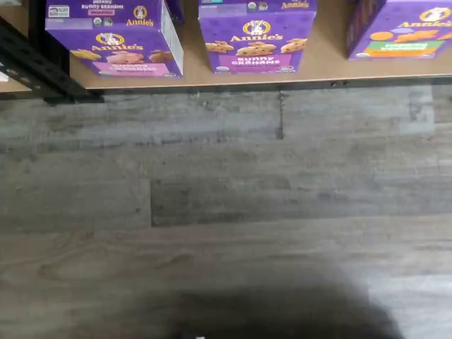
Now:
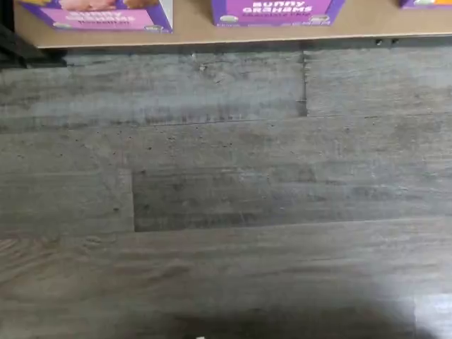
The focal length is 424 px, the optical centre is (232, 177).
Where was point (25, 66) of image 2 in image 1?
[74, 102]
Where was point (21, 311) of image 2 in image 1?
[62, 289]
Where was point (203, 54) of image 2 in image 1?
[205, 93]
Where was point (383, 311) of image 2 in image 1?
[343, 290]
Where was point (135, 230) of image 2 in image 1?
[152, 226]
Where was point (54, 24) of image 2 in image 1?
[100, 72]
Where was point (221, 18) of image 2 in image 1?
[217, 68]
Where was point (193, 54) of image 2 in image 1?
[198, 93]
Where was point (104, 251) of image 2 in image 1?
[128, 241]
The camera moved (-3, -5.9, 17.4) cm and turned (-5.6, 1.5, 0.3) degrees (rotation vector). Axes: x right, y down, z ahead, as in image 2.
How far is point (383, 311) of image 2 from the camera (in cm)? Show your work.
Same point in image 1: (343, 290)
Lens distortion: small
Without the rotation = (343, 290) rotated by (5.6, -1.5, -0.3) degrees = (330, 245)
Parallax in y = 245 - 311 = -66 px
Pixels from centre = 245 - 177 = 68 px
Depth = (focal length · move down - pixels from centre · move ahead) / parallax = (424 · (-5.9) - 68 · 17.4) / (-66) = (-2501.6 - 1183.2) / (-66) = -3684.8 / (-66) = 55.8 cm
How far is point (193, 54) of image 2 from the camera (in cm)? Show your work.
Same point in image 1: (198, 93)
Lens distortion: small
Without the rotation = (198, 93) rotated by (5.6, -1.5, -0.3) degrees = (185, 49)
Parallax in x = 185 - 193 = -8 px, too small to triangulate
Estimated depth ≈ 57.7 cm
